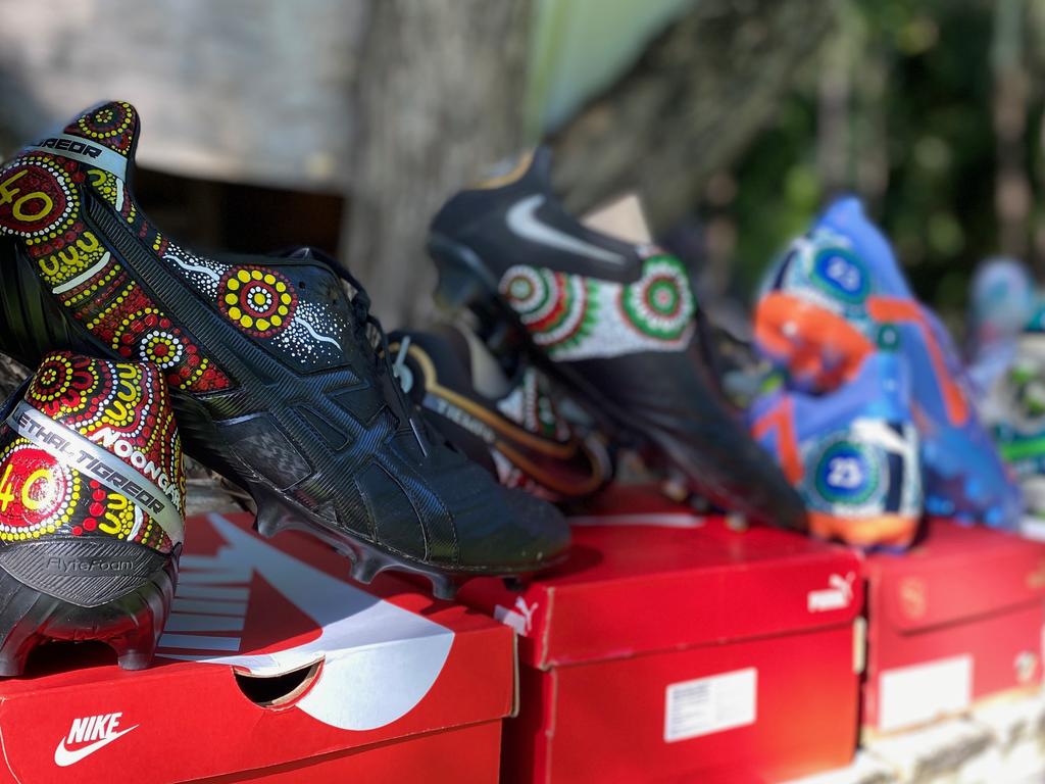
Jaw opening for the blue football boot at (843,335)? Approximately 3.4 inches.
How wide should I open the fingers to get around the soccer cleat at (604,332)? Approximately 3.7 inches.
Estimate how far from the lens the cardboard box lid at (669,585) is. Approximately 29.8 inches.
